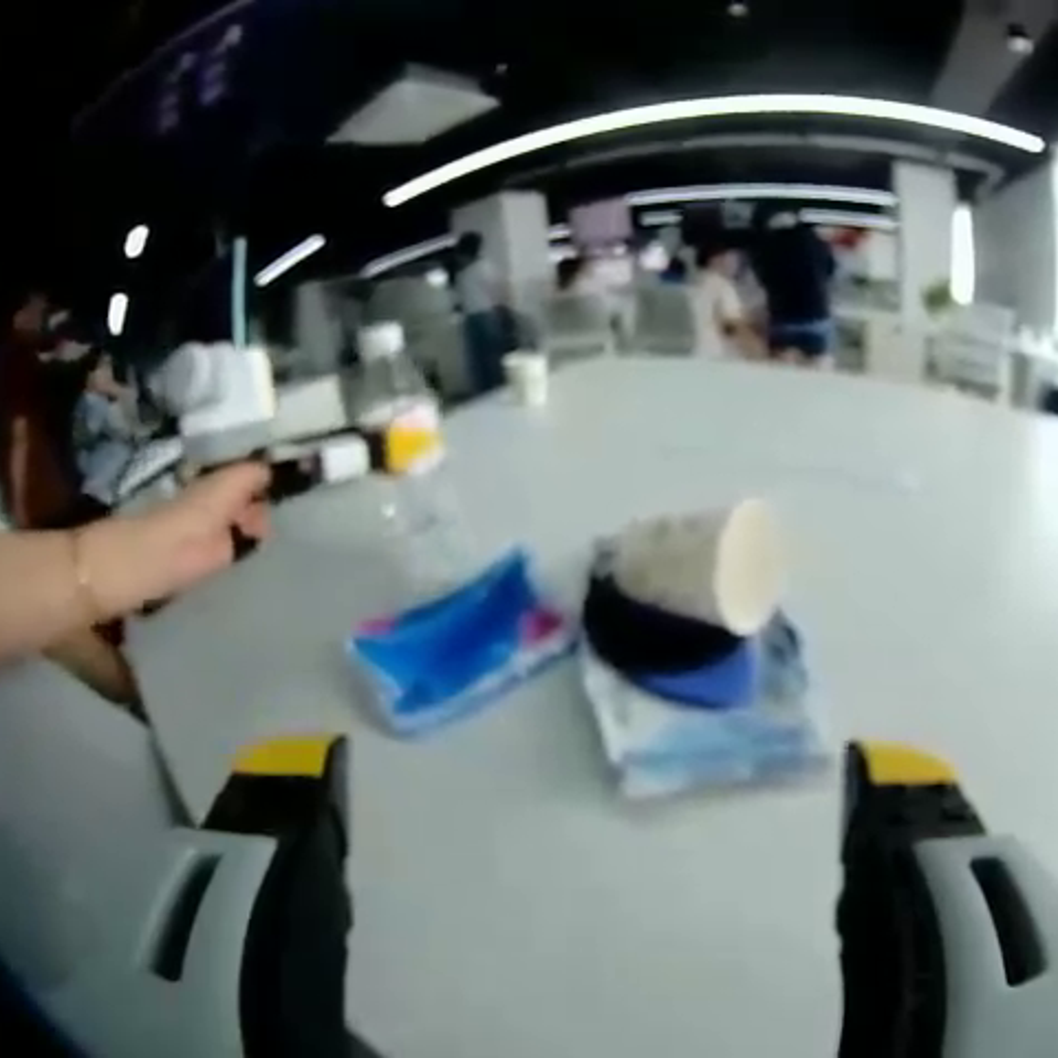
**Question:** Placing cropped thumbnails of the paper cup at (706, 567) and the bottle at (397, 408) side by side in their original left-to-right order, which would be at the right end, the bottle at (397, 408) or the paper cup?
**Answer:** the paper cup

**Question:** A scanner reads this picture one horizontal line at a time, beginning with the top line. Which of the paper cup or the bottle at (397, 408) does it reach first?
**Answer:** the bottle

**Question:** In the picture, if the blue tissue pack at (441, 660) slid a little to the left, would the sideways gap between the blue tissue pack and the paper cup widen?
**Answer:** yes

